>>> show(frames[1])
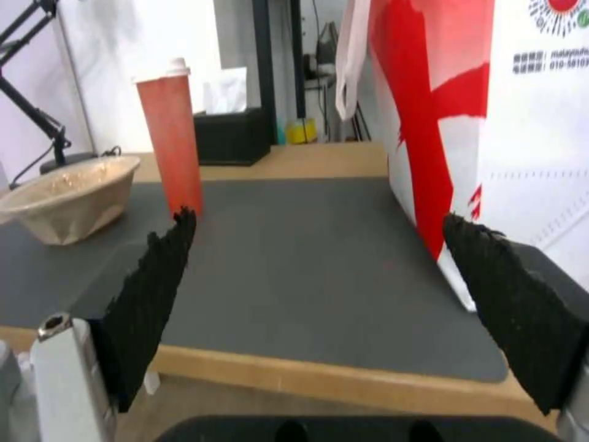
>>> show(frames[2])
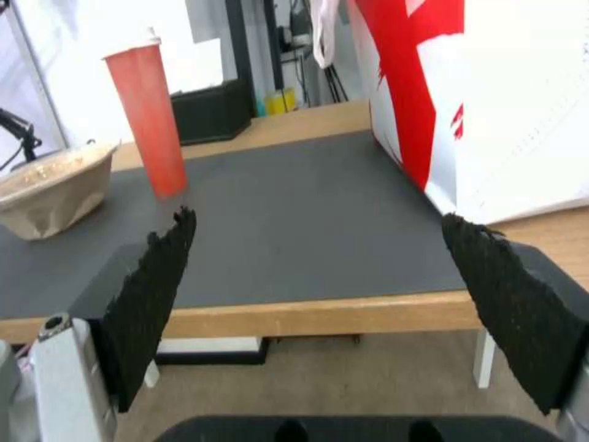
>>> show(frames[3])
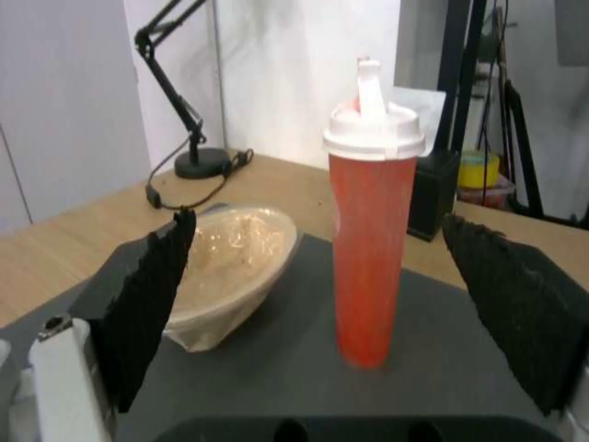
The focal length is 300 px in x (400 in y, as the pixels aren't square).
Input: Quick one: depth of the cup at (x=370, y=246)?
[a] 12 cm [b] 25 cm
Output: b
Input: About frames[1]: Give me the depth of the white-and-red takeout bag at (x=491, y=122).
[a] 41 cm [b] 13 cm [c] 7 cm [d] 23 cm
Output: d
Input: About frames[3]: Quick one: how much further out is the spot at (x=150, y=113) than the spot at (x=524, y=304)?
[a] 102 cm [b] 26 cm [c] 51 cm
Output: a
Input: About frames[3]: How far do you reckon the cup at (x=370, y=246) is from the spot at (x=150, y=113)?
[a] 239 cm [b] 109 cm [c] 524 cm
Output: b
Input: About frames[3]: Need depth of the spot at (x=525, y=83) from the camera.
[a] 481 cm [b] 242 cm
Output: b
